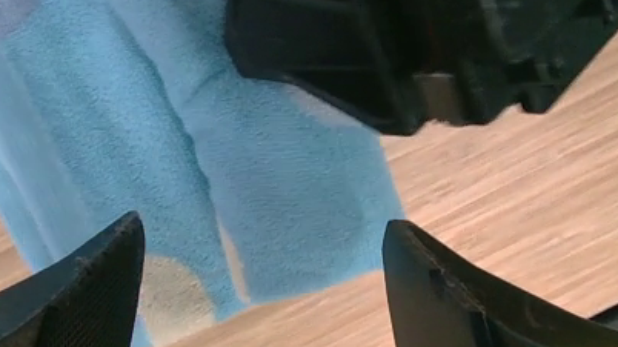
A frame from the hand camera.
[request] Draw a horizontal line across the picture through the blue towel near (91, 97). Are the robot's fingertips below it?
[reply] Yes
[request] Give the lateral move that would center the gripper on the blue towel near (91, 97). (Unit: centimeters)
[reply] Left 5.5 centimeters
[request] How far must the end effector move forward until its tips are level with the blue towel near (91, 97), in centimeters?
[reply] 5.3 centimeters
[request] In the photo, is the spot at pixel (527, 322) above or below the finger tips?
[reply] Below
